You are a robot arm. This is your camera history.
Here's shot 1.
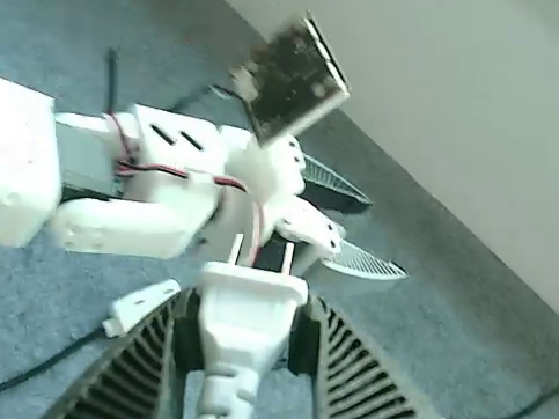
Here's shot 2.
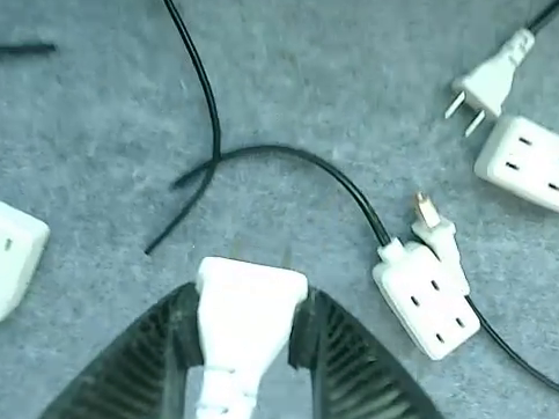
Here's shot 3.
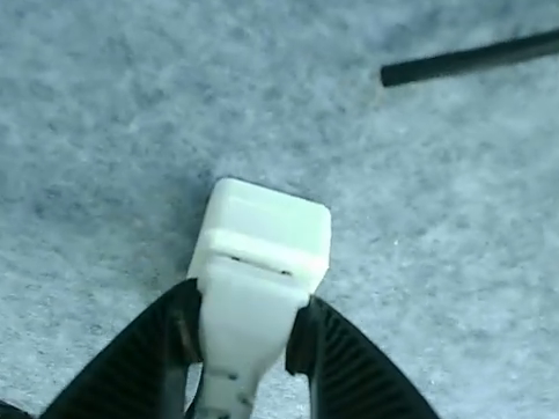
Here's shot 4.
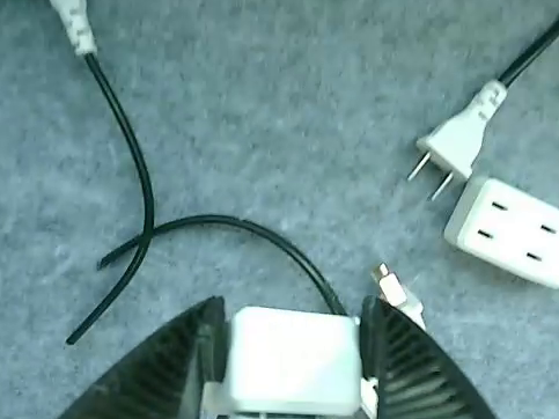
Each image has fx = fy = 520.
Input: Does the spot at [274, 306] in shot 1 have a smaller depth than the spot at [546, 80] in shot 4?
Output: Yes.
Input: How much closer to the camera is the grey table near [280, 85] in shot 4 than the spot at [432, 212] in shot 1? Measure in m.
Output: 0.324 m.
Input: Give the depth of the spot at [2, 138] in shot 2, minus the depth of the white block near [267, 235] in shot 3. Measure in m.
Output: 0.134 m.
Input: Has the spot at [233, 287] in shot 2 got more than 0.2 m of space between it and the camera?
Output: No.
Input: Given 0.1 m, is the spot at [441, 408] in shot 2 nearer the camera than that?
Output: No.
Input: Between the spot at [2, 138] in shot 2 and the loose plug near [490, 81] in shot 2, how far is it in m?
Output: 0.225 m.
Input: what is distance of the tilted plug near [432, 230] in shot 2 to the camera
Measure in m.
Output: 0.235 m.
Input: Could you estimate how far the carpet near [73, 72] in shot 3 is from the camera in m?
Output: 0.101 m.
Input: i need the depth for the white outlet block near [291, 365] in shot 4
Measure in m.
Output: 0.113 m.
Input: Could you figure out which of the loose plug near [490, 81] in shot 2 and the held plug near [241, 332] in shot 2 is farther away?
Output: The loose plug.
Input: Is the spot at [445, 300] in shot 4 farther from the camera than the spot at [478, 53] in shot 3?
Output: Yes.
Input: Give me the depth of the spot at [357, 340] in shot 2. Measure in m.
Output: 0.108 m.
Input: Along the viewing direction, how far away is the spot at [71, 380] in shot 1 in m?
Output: 0.325 m.
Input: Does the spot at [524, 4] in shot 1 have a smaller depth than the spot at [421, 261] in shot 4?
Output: No.
